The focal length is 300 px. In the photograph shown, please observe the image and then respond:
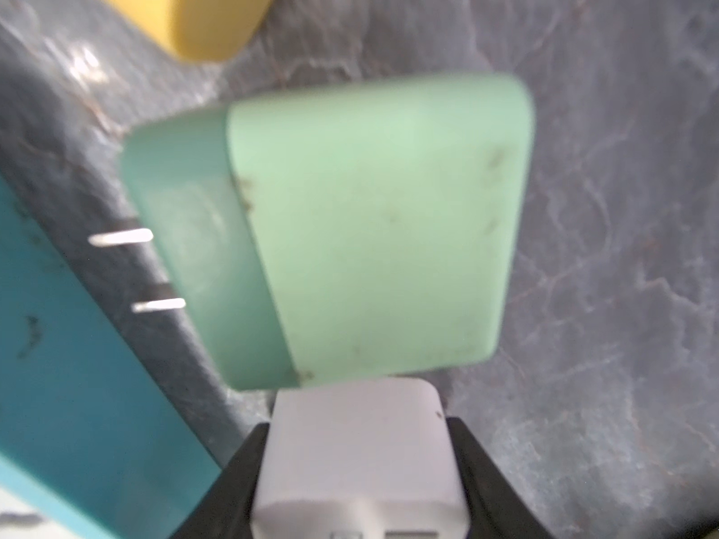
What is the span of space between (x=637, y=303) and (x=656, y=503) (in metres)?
0.125

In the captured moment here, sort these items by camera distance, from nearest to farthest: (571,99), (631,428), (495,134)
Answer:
(495,134) < (571,99) < (631,428)

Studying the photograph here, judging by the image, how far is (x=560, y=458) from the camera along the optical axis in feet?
0.387

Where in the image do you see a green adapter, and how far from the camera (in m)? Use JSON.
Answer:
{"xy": [374, 234], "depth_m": 0.036}

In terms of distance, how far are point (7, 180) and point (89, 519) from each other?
69 mm

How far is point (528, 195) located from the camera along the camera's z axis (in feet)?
0.207

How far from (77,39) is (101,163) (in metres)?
0.019

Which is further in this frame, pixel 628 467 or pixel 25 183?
pixel 628 467

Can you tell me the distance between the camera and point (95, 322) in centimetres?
7.2

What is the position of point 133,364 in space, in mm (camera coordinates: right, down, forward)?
(-62, 24, 81)

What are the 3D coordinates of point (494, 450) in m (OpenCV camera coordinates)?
(0.049, 0.062, 0.114)

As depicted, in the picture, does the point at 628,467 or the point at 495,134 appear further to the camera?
the point at 628,467

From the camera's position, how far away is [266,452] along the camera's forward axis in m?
0.075

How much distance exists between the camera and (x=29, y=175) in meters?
0.057

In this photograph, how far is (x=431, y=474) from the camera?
68 millimetres

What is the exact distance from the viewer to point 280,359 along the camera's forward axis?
1.79 inches

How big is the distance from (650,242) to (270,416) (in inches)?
4.37

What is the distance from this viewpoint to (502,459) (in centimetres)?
11.7
